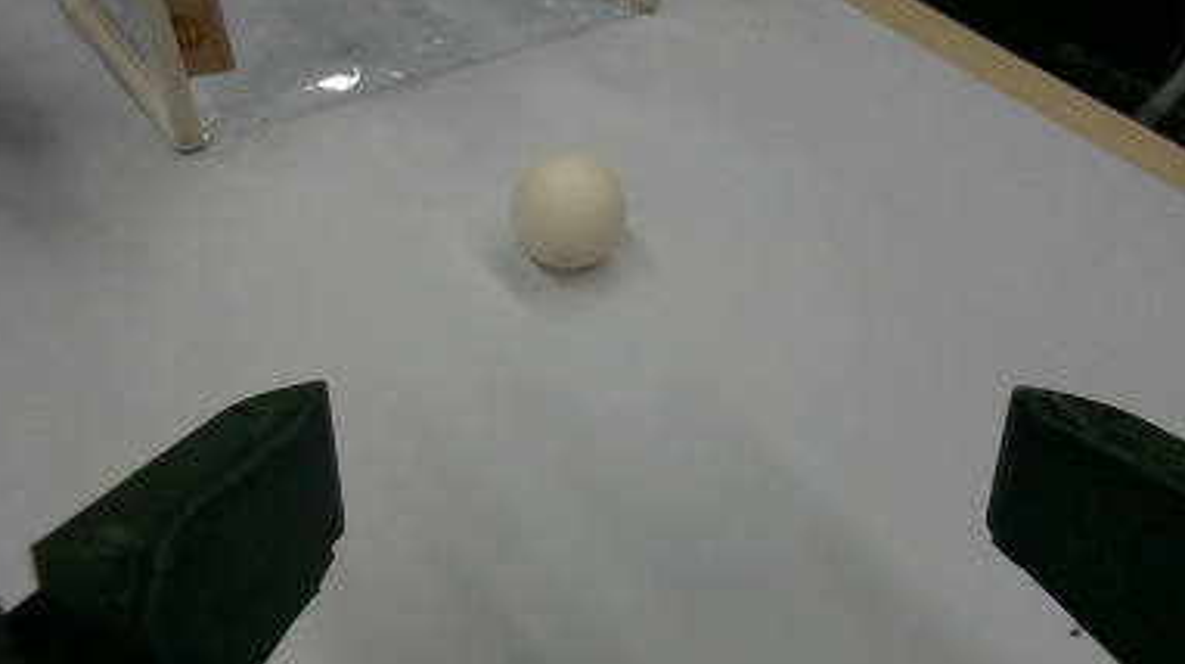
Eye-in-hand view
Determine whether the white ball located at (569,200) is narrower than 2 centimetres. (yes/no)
No
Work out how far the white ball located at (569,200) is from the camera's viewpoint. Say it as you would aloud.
Twenty-two centimetres
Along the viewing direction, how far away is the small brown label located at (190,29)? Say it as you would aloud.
Twenty-three centimetres
